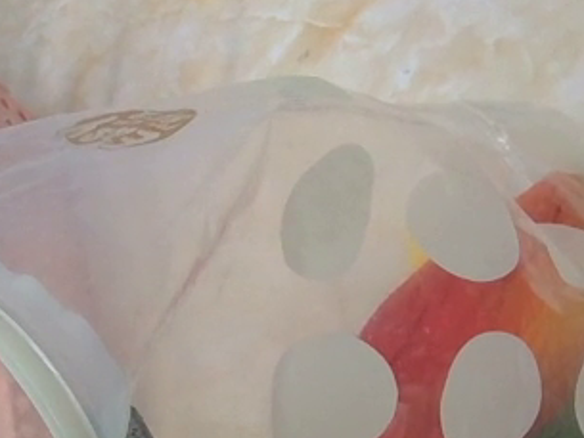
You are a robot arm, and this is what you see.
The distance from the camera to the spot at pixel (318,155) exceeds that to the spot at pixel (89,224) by 0.03 meters.
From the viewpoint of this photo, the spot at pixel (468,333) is 0.20 meters away.
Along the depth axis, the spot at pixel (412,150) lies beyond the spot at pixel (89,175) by 0.04 meters.
